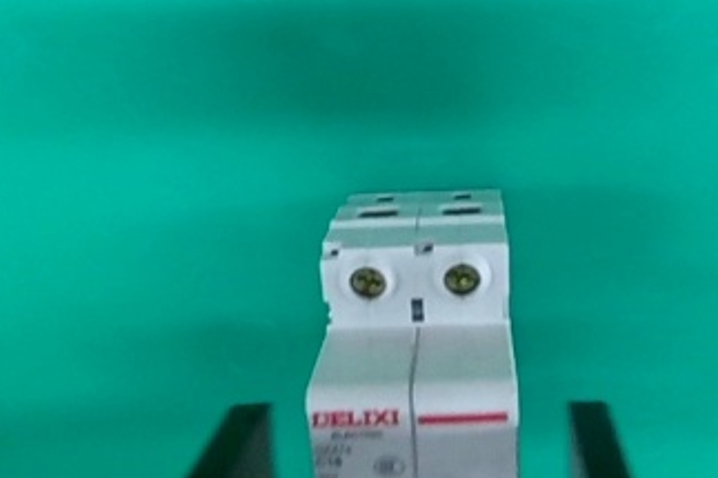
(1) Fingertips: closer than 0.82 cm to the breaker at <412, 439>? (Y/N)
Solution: N.
